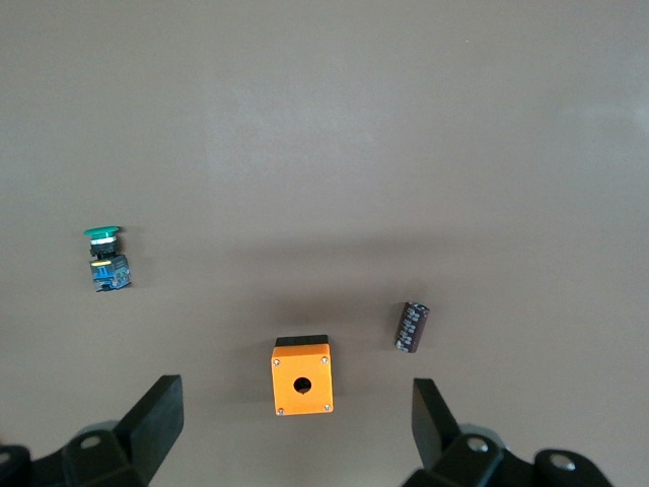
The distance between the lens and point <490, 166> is 51 cm.
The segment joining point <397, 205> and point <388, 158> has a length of 6 cm.
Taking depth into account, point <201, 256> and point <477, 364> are 41 cm apart.
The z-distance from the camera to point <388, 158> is 50 cm.
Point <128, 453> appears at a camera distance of 11 cm.
